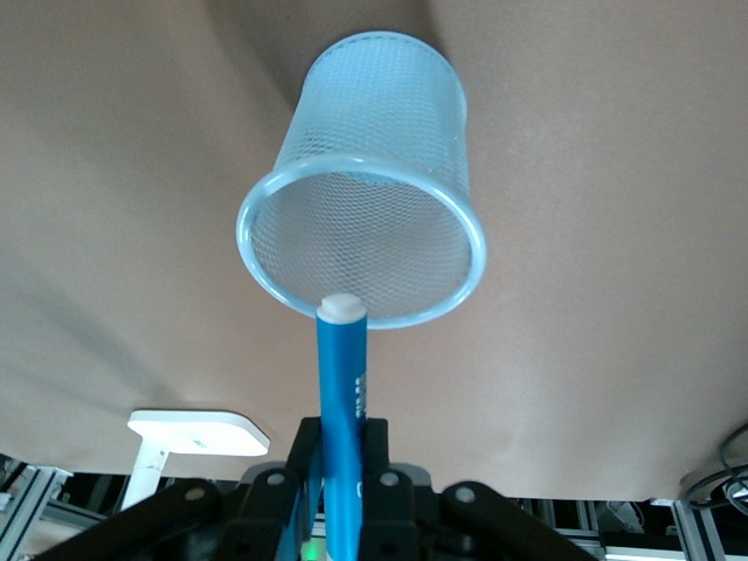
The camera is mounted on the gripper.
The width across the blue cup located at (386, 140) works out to 8 cm.
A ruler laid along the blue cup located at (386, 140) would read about 12 cm.
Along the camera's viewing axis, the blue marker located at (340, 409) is 14 cm out.
